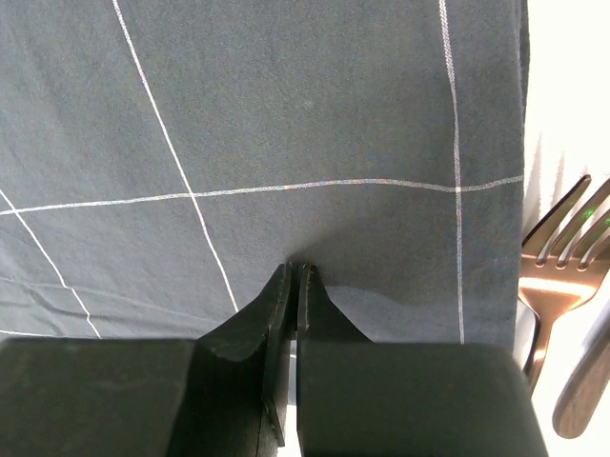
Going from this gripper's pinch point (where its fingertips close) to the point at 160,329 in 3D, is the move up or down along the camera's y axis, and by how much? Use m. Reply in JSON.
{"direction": "down", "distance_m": 0.035}

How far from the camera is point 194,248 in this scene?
0.512 ft

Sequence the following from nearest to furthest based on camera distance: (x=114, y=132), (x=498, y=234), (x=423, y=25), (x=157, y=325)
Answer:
1. (x=423, y=25)
2. (x=498, y=234)
3. (x=114, y=132)
4. (x=157, y=325)

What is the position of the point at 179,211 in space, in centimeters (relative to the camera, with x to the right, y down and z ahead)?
(-5.3, -0.5, 14.7)

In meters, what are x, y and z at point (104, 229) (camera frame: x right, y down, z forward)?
(-0.093, 0.002, 0.164)

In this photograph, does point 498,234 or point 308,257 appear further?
point 308,257

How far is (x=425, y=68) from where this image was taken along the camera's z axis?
0.310ft

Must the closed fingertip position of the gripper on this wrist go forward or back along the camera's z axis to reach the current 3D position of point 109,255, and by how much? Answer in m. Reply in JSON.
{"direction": "forward", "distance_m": 0.023}

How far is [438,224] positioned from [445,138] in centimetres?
2.8

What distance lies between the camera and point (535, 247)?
0.378 ft

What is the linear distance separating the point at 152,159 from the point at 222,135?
1.29 inches

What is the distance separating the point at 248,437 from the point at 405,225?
8.0 cm

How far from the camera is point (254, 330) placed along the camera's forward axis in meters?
0.082

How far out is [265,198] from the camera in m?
0.132

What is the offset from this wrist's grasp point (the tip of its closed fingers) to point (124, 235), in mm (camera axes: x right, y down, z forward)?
(-77, -15, 14)

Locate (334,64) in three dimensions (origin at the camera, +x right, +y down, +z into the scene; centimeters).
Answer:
(0.6, -4.4, 10.1)

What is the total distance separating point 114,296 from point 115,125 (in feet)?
0.309

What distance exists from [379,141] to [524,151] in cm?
4.0

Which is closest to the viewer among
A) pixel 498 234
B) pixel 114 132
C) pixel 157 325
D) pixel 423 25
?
pixel 423 25

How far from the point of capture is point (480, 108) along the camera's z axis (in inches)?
3.77

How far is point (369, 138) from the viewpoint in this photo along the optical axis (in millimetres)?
109

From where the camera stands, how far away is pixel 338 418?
0.096 feet

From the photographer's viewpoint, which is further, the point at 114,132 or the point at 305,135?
the point at 114,132

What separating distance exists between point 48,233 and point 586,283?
221mm

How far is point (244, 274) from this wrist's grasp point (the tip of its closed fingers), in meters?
0.024

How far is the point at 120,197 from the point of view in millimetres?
152

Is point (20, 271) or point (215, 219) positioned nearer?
point (215, 219)
